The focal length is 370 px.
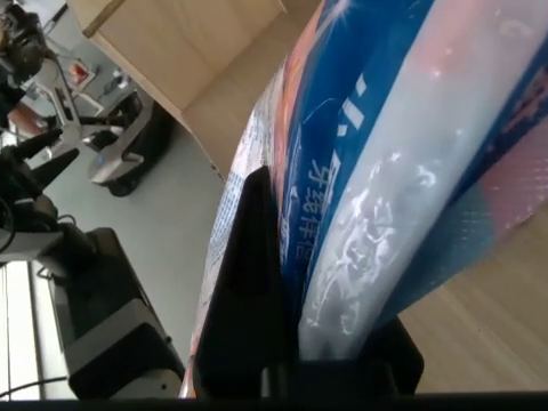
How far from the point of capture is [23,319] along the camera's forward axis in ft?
6.442

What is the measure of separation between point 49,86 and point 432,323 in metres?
1.766

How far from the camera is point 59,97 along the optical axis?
1.636 m

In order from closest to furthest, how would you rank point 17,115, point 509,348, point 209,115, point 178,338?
point 509,348, point 209,115, point 178,338, point 17,115

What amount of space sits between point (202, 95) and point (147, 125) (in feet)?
3.773

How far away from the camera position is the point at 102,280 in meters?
0.606

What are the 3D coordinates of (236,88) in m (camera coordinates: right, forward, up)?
(-0.082, 0.806, 0.255)

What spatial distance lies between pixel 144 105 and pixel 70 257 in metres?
1.497

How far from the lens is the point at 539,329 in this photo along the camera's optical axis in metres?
0.399

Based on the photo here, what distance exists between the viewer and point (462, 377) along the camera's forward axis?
404 mm

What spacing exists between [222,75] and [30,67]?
942 millimetres

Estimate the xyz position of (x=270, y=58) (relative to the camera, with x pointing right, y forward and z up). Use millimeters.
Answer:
(-10, 798, 315)

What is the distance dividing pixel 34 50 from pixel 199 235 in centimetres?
98.9

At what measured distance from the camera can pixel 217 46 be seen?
81.5cm

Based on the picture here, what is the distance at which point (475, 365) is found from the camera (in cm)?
40.5

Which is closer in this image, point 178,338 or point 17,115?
point 178,338

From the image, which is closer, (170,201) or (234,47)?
(234,47)

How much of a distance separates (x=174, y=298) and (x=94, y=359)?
1.144 m

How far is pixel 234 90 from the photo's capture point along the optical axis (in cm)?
80.9

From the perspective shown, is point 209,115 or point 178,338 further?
point 178,338

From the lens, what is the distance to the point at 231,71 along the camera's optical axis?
2.770ft

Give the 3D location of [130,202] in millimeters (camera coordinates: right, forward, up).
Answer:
(-797, 2015, 17)

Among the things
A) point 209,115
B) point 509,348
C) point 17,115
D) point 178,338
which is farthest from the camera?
point 17,115
